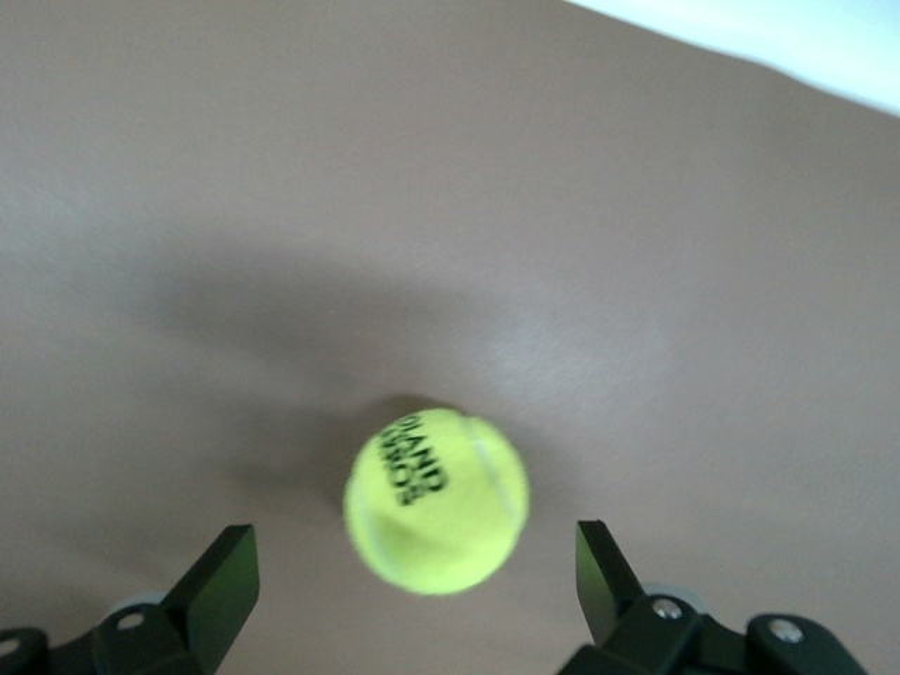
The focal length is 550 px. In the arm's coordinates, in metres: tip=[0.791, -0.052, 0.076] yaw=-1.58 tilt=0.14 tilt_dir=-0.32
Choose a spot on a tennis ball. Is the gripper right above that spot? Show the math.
Tennis ball: pixel (436, 495)
Where the gripper would land: (418, 520)
Error right in the image ≈ 0.006 m
Error up in the image ≈ 0.007 m
Image right, in the arm's axes = (cos(yaw), sin(yaw)) = (cos(-1.58), sin(-1.58)) = (-0.009, -1.000)
Image up, in the arm's axes = (-sin(yaw), cos(yaw)) = (1.000, -0.009)
Move = error right * image right + error up * image up = 0.006 * (-0.009, -1.000) + 0.007 * (1.000, -0.009) = (0.007, -0.006) m
Target = tip + move = (0.791, -0.052) + (0.007, -0.006) = (0.798, -0.058) m
Distance to move = sqrt(0.007^2 + (-0.006)^2) = 0.009 m
Lined up (within 0.02 m)? 0.009 < 0.02, so yes
